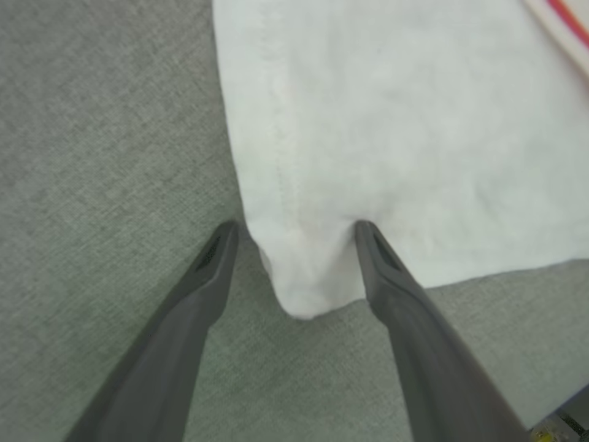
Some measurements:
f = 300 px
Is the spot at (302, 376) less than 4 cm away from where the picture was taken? no
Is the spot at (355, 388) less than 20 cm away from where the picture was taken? yes
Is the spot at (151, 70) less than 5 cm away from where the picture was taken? no
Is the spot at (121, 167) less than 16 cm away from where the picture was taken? yes
